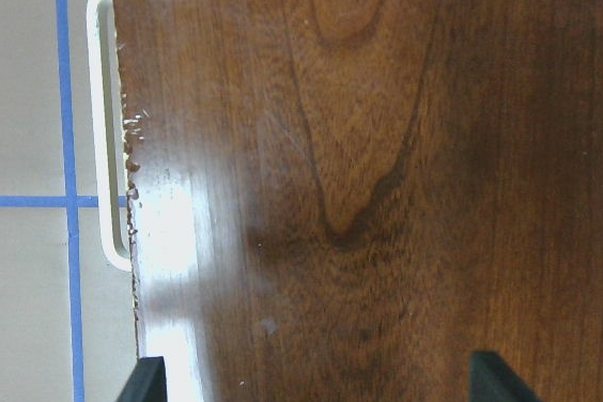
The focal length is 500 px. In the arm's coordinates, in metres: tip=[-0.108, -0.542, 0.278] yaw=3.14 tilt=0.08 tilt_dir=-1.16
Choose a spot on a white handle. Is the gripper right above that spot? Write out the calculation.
White handle: at (102, 122)
Spot straight below the gripper: (308, 302)
Error right in the image ≈ -0.115 m
Error up in the image ≈ 0.093 m
Image right, in the arm's axes = (cos(yaw), sin(yaw)) = (cos(3.14), sin(3.14)) = (-1.000, 0.002)
Image up, in the arm's axes = (-sin(yaw), cos(yaw)) = (-0.002, -1.000)
Move = error right · image right + error up · image up = -0.115 · (-1.000, 0.002) + 0.093 · (-0.002, -1.000) = (0.115, -0.093) m
New position = tip + move = (-0.108, -0.542) + (0.115, -0.093) = (0.007, -0.635) m
Distance to move = √(0.115² + (-0.093)²) = 0.148 m
Lined up (within 0.02 m)? 0.148 ≥ 0.02, so no
